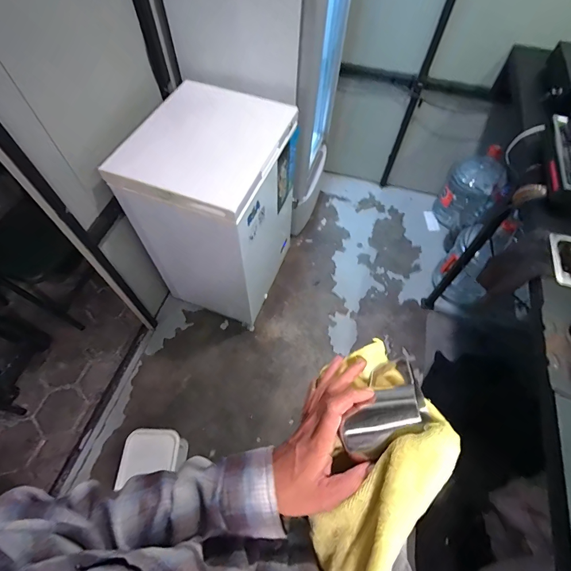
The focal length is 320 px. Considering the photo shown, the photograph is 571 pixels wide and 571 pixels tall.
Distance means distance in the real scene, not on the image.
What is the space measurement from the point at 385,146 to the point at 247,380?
1627 mm

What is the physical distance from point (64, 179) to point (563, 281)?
154.7 centimetres

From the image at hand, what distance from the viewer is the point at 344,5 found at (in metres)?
1.385

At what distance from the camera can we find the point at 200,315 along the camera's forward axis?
173.3 centimetres

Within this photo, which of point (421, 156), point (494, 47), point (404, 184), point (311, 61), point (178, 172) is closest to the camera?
point (311, 61)

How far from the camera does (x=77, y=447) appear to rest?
1433mm

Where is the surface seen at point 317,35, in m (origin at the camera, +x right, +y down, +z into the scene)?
(0.109, -0.843, 1.092)

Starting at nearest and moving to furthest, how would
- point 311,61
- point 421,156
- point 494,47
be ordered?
1. point 311,61
2. point 494,47
3. point 421,156

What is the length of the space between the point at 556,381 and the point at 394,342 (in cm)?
102.7

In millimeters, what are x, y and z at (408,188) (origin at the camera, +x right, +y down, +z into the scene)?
(853, -674, 2243)

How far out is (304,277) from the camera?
76.08 inches

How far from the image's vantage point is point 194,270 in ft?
5.405

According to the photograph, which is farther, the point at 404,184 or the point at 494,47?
the point at 404,184

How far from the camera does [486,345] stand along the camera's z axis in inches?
59.71

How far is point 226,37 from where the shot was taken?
1263 millimetres

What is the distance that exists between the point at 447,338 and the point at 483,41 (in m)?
1.369

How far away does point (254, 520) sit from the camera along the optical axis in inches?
13.38

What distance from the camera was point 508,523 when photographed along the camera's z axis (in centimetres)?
116.5

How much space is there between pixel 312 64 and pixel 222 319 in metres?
1.218

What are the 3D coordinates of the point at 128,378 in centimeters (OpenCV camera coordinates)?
(-75.3, 44.6, 155.7)

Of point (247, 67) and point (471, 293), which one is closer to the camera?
point (247, 67)

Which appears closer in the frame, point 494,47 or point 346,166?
point 494,47

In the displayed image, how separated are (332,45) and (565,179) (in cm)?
119.1
